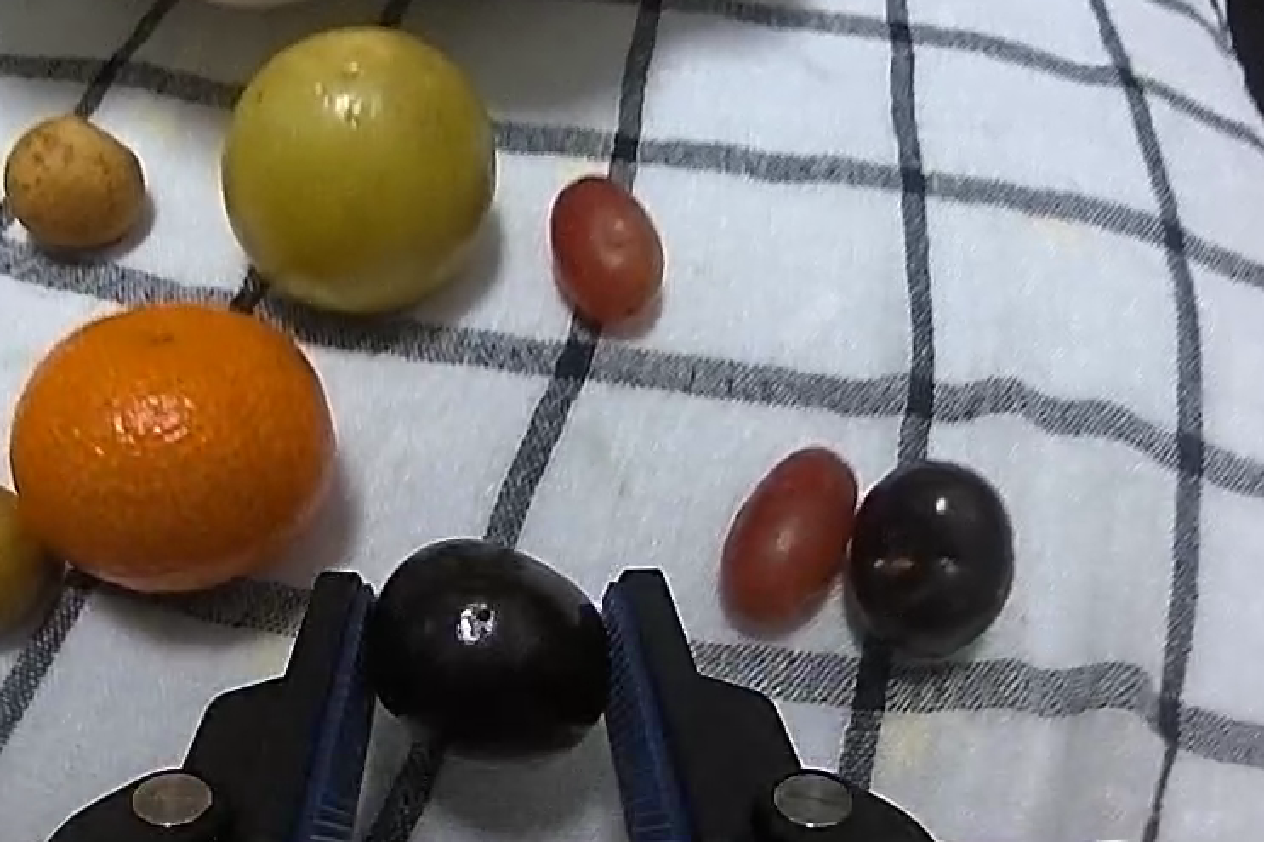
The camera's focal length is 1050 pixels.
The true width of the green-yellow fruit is 1.8in.
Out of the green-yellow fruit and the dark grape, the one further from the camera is the green-yellow fruit.
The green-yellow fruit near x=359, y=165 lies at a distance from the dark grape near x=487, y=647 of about 3.2in.
